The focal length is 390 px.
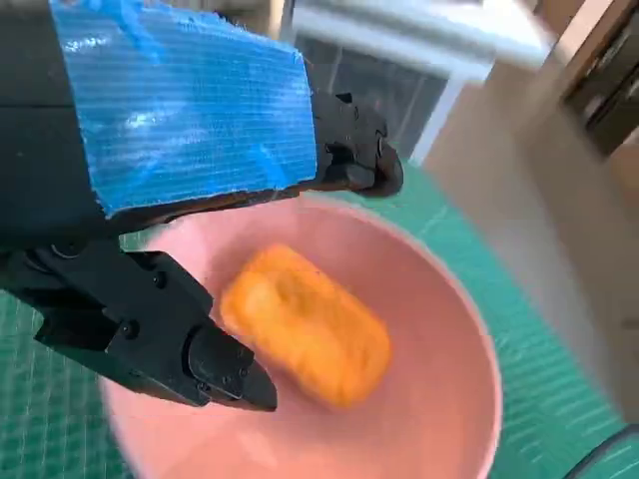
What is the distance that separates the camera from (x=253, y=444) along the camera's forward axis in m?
0.228

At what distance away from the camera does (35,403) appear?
229 millimetres

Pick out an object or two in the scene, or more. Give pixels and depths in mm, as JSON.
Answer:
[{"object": "bread", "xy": [305, 324], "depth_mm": 249}]

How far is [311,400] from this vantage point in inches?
10.25

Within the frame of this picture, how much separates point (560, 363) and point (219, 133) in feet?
1.263

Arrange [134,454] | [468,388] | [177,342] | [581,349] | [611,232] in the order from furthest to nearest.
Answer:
[611,232] → [581,349] → [468,388] → [134,454] → [177,342]

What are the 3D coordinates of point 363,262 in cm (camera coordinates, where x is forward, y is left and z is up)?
(28.6, -3.3, -1.5)

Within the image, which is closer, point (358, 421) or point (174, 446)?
point (174, 446)

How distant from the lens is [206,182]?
0.064 meters

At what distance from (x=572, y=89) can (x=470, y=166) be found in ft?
4.877

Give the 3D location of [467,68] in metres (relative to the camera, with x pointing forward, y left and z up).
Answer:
(0.931, -0.358, 0.416)

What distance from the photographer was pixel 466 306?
0.803ft

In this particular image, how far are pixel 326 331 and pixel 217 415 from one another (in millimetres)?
81

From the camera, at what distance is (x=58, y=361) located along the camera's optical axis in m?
0.248

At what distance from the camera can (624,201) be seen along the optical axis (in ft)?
7.902

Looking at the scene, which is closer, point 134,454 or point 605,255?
point 134,454

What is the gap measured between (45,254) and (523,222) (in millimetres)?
2237

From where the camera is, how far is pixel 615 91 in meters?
2.573
